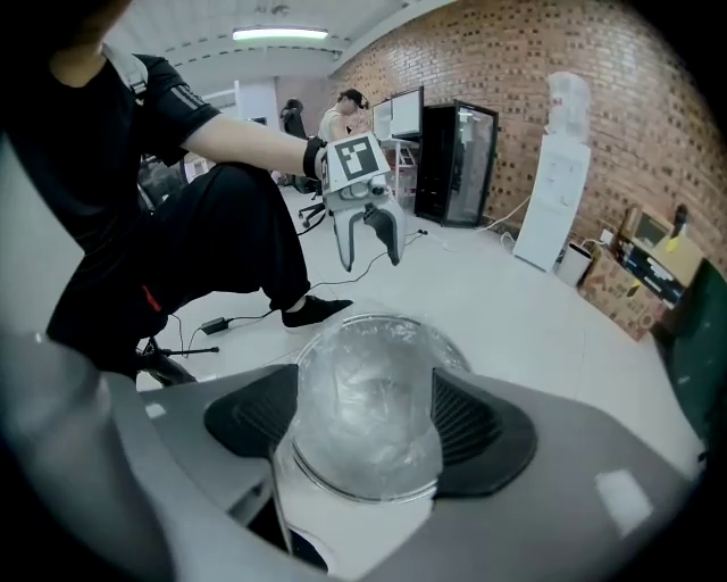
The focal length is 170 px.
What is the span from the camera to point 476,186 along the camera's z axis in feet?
4.018

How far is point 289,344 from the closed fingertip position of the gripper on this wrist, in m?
0.549

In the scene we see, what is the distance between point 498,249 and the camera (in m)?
1.083

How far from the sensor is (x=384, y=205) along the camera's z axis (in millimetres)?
257

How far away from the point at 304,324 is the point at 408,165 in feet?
5.955

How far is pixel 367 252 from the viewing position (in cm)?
106.7

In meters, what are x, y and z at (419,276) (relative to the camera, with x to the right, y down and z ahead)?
(0.286, -0.042, 0.848)

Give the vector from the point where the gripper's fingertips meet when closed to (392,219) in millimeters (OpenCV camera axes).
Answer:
(54, -159, 159)

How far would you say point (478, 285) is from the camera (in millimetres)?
769

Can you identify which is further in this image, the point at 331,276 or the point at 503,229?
the point at 503,229

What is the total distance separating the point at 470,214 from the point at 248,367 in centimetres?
189.6

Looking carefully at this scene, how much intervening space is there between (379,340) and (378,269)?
2.112 ft

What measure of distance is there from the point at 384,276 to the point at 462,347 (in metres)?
0.486

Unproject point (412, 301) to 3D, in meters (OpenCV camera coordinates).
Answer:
(0.210, 0.071, 0.711)

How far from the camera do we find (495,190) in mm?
1213

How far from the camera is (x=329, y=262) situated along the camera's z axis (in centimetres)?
100.4

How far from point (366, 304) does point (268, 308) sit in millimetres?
439

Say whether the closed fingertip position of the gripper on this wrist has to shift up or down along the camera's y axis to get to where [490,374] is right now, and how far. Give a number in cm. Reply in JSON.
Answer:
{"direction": "down", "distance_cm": 23.0}

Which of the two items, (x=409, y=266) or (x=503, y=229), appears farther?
(x=503, y=229)

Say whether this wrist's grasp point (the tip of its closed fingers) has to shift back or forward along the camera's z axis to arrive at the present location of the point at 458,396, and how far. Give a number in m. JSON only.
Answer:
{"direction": "back", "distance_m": 0.047}

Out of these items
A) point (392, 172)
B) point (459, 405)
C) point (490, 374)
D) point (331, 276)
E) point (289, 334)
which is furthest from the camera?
point (392, 172)

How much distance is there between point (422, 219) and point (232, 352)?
5.737 ft

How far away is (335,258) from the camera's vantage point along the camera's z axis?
1.027 m

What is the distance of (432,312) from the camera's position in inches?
25.99

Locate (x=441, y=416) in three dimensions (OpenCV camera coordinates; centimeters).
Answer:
(4.0, 6.7, 7.0)

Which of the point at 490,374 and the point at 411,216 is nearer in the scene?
the point at 490,374

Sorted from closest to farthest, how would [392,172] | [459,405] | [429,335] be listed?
1. [459,405]
2. [429,335]
3. [392,172]
